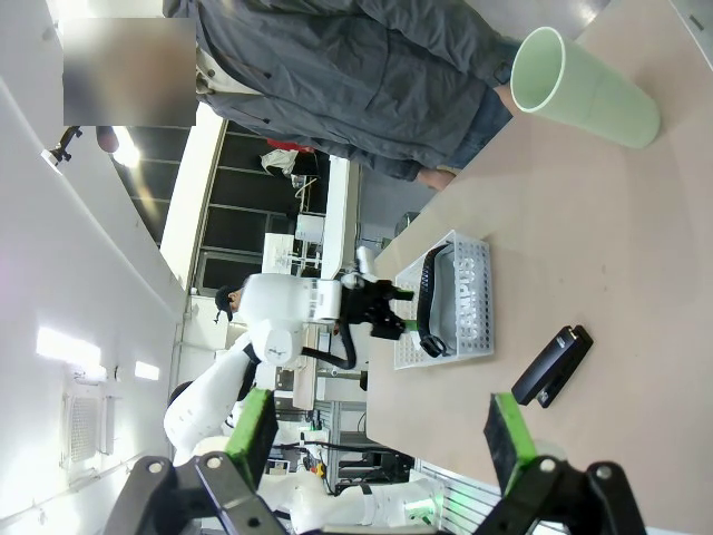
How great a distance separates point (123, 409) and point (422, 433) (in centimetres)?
369.3

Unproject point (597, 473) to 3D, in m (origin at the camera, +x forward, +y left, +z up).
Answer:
(0.092, -0.070, -0.057)

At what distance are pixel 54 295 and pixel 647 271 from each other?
303.6cm

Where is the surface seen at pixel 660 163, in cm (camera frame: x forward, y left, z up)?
(32.3, -31.4, 11.7)

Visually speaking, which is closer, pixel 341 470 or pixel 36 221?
pixel 36 221

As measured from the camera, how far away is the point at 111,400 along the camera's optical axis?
10.128 feet

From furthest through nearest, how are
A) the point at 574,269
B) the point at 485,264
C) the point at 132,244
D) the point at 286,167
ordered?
the point at 286,167 > the point at 132,244 > the point at 485,264 > the point at 574,269

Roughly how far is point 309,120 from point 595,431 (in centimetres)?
75.9

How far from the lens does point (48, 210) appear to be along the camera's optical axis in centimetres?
208.7

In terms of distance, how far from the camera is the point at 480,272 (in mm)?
646

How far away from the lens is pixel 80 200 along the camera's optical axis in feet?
8.28

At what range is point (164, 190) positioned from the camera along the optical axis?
588.3 centimetres

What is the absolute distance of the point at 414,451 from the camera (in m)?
0.85

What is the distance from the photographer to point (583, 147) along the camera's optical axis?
1.461 ft

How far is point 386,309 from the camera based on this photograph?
2.448 ft

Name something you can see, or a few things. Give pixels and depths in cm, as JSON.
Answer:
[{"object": "stapler", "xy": [552, 366], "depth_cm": 42.0}, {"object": "basket", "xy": [477, 299], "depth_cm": 63.0}, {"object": "cup", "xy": [585, 90], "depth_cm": 28.7}]

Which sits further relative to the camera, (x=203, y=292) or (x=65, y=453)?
(x=203, y=292)

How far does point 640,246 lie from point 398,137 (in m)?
0.56
